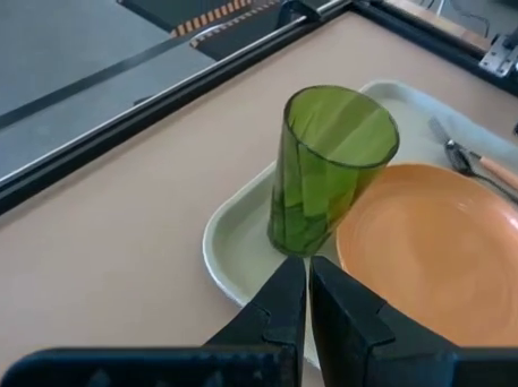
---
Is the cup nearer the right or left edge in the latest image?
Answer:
right
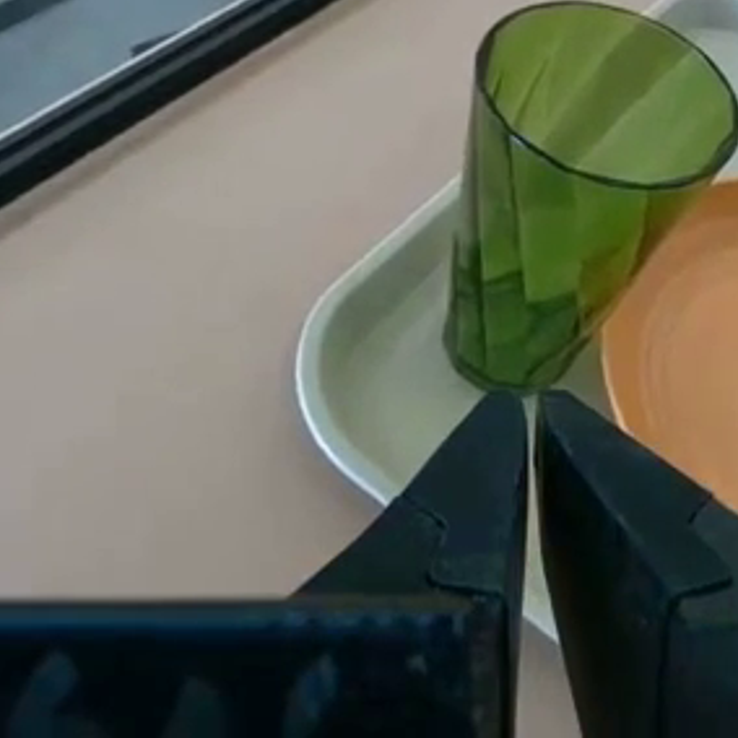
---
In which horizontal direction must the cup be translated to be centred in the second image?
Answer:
left
